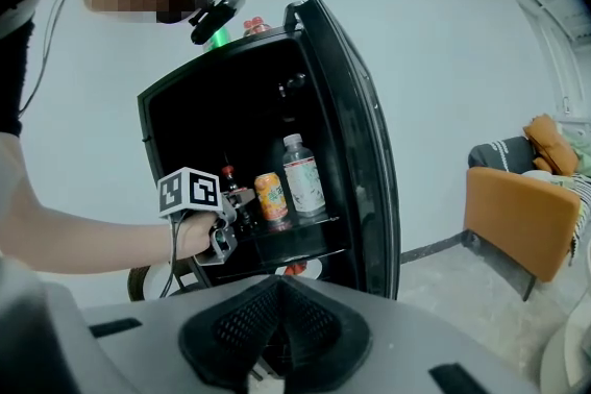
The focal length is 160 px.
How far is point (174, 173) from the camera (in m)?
0.207
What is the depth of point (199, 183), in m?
0.220
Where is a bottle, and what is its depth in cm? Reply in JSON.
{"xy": [300, 168], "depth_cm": 31.6}
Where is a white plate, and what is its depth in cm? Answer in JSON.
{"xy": [314, 266], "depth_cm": 46.5}
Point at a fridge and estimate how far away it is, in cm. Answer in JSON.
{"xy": [319, 90], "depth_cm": 21.2}
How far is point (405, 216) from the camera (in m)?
0.737
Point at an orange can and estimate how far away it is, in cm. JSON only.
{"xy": [268, 185], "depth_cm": 35.5}
